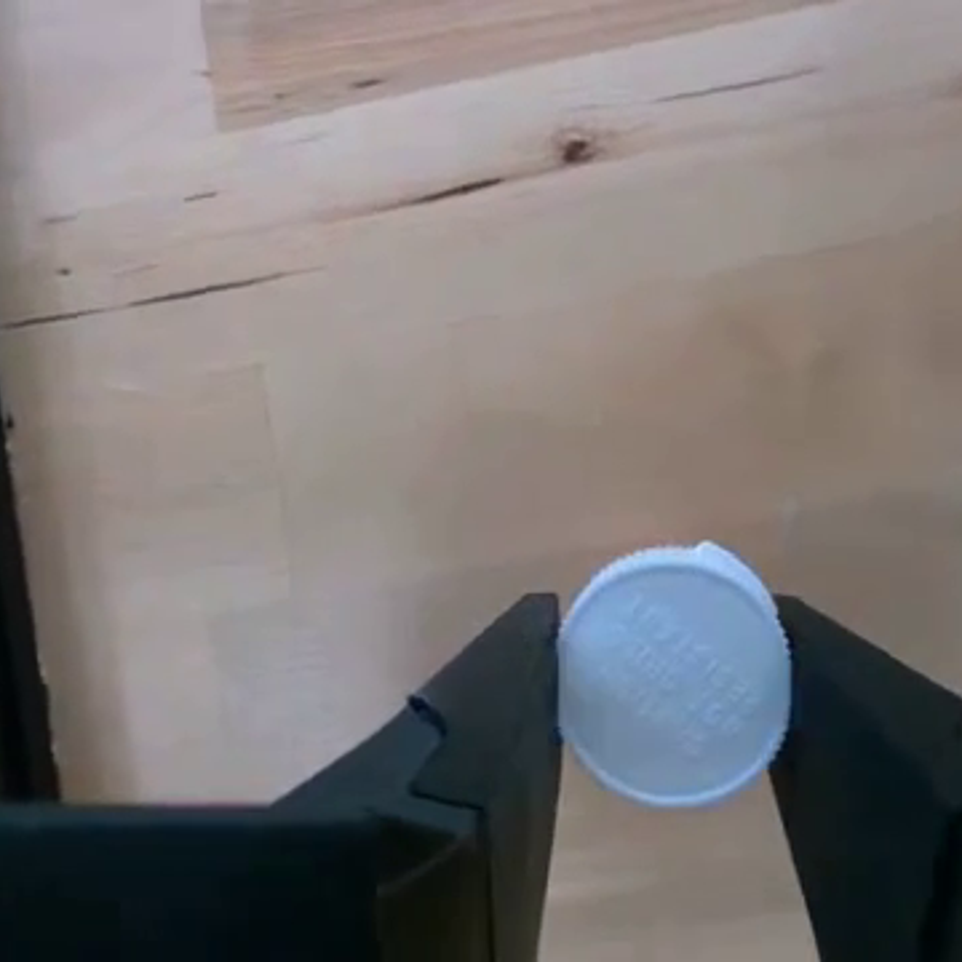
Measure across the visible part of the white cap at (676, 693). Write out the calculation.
Actual size ≈ 2.7 cm
Edge pixels: (676, 546), (676, 805)
Size in pixels = 805 - 546 = 259 px
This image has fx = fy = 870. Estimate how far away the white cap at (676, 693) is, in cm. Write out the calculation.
Depth = focal length * actual size / size in pixels = 870 * 2.7 / 259 = 9.1 cm
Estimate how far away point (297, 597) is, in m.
0.156
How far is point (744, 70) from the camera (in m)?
0.153
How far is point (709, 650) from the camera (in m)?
0.092
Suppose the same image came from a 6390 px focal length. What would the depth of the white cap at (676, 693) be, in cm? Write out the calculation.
Depth = focal length * actual size / size in pixels = 6390 * 2.7 / 259 = 66.6 cm
